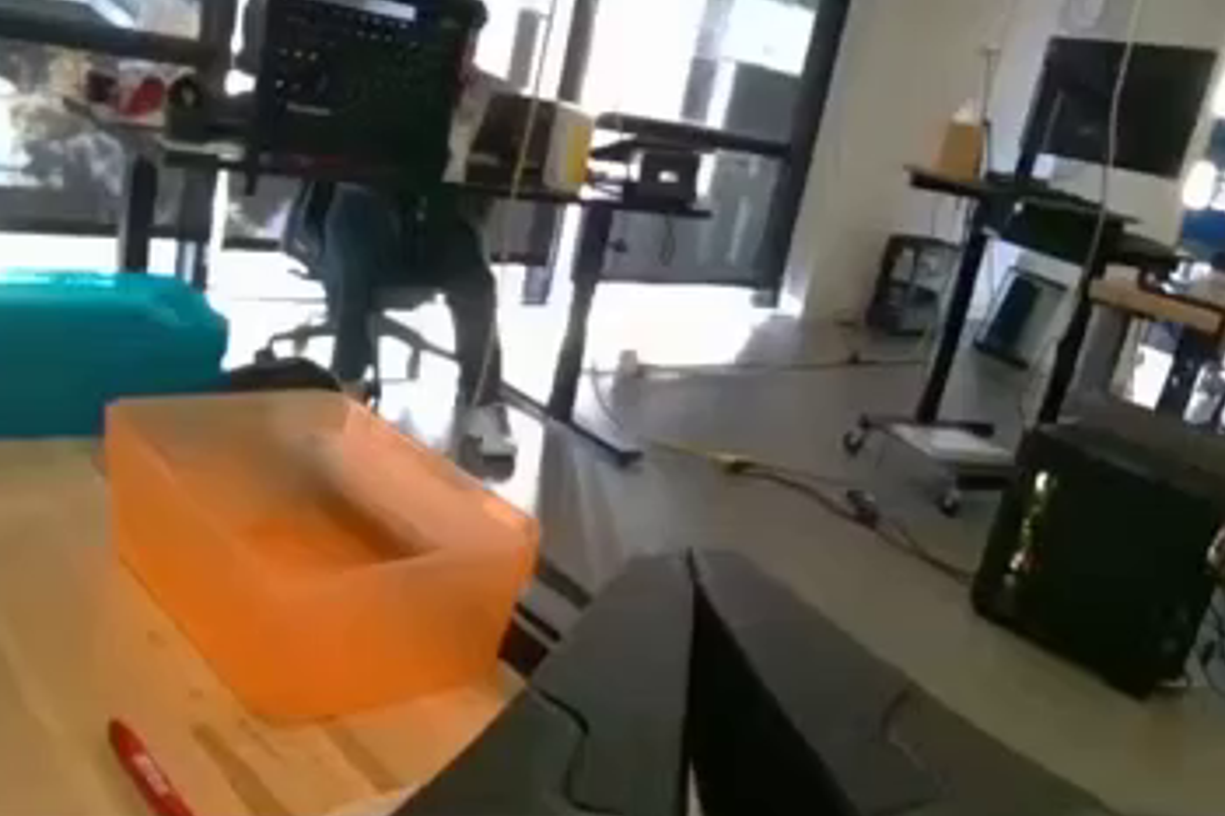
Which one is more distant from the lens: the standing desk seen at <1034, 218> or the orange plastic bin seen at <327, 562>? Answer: The standing desk
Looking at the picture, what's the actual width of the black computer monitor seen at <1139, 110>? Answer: 455 millimeters
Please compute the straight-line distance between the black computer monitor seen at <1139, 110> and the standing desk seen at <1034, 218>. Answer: 410 millimeters
